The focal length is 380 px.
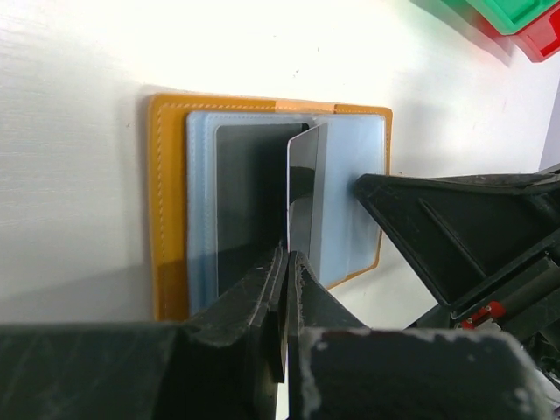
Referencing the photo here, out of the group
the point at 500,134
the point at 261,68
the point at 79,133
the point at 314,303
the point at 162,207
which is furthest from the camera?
the point at 500,134

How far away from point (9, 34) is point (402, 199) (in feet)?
0.537

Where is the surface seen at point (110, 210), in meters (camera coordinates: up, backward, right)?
(0.000, -0.122, -0.053)

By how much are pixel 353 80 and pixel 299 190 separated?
2.74 inches

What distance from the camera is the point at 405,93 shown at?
0.241 m

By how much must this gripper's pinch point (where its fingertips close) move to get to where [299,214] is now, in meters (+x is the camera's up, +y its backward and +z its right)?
(0.016, -0.030, 0.006)

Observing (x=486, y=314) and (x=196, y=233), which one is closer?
(x=196, y=233)

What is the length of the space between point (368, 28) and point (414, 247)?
0.117 m

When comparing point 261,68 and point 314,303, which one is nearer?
point 314,303

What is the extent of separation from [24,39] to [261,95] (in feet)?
0.265

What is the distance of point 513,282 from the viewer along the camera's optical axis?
0.522 feet

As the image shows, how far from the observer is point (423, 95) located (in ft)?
0.853

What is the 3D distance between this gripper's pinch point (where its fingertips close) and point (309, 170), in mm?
49

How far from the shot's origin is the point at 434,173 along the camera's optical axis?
304 millimetres

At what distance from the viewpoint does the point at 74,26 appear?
4.11 inches

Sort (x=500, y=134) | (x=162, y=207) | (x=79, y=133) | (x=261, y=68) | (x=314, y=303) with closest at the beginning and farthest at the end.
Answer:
(x=314, y=303) < (x=79, y=133) < (x=162, y=207) < (x=261, y=68) < (x=500, y=134)

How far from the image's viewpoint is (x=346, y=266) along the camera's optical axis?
0.227 m

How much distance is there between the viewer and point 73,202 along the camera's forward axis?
0.114m

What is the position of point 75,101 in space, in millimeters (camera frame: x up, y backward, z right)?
(30, -108, -57)

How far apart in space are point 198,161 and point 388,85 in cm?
14.2

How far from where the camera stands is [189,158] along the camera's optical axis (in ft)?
0.434

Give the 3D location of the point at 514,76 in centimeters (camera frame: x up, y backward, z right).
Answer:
(15.0, -41.1, 26.3)

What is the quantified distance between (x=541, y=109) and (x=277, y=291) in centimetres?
62.1

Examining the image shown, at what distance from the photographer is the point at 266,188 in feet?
0.529

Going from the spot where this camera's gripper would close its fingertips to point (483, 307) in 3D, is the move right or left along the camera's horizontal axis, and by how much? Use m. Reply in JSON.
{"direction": "right", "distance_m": 0.088}

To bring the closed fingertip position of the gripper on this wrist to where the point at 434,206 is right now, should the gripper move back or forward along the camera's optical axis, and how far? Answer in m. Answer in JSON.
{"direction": "forward", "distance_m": 0.034}

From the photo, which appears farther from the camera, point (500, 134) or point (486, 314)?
point (500, 134)
